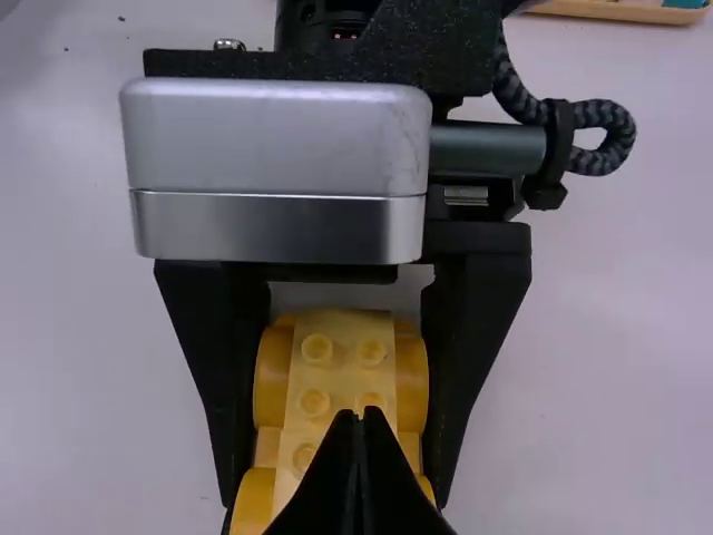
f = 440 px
**Question:** Is the surface at <606, 311> in excess of 20 inches from the lens?
**Answer:** no

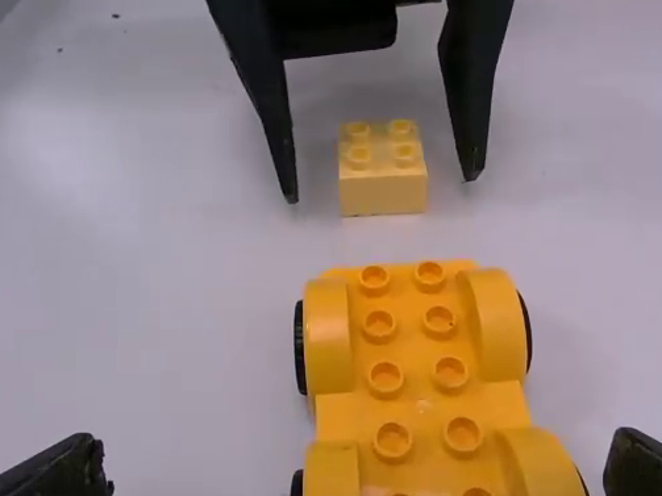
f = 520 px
**Question:** Is the surface at <254, 38> in excess of 4 inches from the lens?
**Answer:** yes

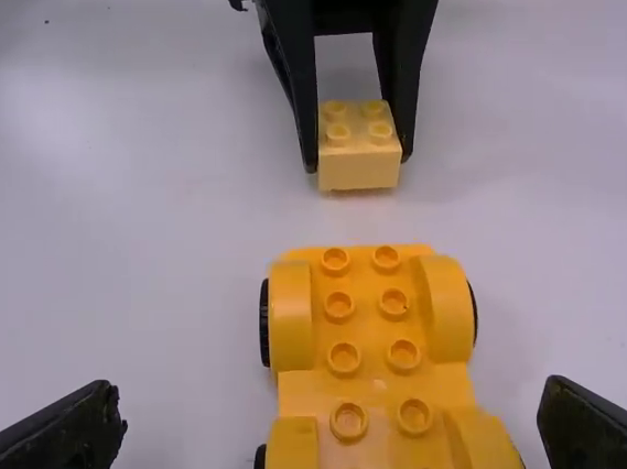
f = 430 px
**Question:** Is the surface at <324, 174> in excess of 3 inches from the lens?
**Answer:** yes

